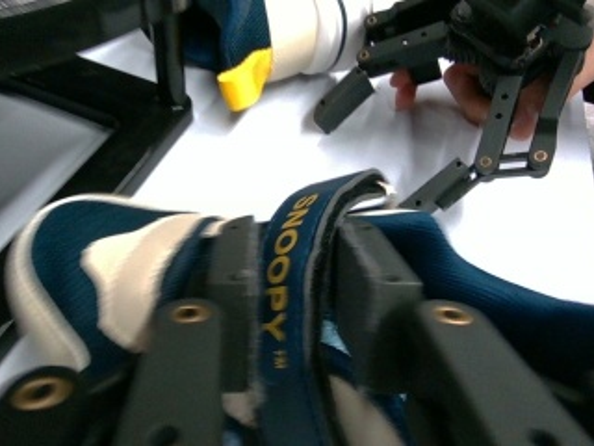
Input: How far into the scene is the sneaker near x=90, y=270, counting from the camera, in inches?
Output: About 4.9 inches.
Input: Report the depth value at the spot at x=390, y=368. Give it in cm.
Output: Looks like 7.8 centimetres.
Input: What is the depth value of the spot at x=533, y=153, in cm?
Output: 19.0 centimetres from the camera.
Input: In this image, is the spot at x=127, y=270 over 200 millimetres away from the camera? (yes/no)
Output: no
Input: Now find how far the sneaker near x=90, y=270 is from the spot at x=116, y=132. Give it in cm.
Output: Straight line: 12.3 centimetres.
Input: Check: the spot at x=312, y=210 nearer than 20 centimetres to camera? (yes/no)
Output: yes
